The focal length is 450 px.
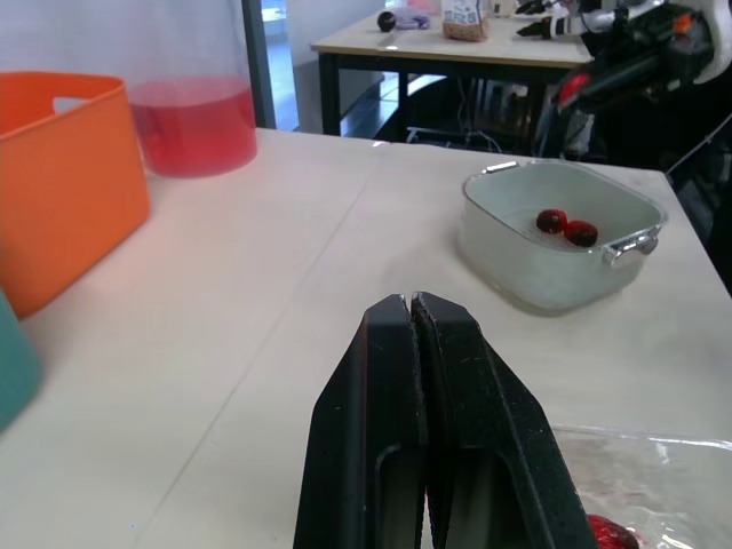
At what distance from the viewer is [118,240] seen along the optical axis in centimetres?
47.4

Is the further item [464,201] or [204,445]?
[464,201]

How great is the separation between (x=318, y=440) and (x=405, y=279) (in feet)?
1.210

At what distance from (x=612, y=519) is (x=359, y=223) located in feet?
1.166

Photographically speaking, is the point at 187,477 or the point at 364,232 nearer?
the point at 187,477

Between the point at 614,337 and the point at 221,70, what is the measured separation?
0.536 meters

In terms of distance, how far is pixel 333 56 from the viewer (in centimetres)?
128.4

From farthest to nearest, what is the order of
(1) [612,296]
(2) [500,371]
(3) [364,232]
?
1. (3) [364,232]
2. (1) [612,296]
3. (2) [500,371]

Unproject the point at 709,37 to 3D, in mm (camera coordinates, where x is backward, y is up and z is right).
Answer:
(-315, 167, 239)

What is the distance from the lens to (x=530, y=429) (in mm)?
61

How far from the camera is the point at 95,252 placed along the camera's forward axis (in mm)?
442

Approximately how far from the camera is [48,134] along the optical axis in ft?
1.206

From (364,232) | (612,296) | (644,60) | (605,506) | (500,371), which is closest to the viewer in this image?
(500,371)

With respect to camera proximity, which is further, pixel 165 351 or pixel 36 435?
pixel 165 351

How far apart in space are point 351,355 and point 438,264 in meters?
0.381

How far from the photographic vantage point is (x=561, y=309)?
0.394 metres

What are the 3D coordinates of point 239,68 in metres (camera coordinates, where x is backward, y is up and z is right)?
(-0.600, 0.277, -0.172)

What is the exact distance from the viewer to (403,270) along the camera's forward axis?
0.439 meters

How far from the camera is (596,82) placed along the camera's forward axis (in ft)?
1.056

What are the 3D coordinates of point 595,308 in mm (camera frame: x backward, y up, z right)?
(-396, -29, 199)

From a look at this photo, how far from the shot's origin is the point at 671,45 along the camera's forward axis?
314 mm

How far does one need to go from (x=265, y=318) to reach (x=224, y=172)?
318mm

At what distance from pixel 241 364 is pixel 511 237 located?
23.7 cm
